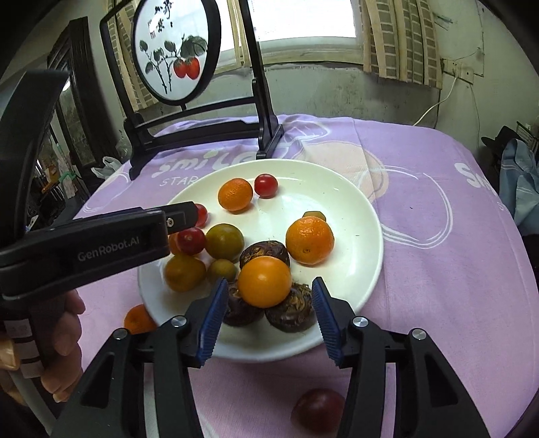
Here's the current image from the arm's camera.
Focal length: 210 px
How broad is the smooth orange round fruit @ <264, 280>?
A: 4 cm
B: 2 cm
A
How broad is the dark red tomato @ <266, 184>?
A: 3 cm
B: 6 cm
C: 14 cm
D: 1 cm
A
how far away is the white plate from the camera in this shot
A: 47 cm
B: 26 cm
B
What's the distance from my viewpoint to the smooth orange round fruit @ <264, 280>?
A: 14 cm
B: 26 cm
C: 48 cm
A
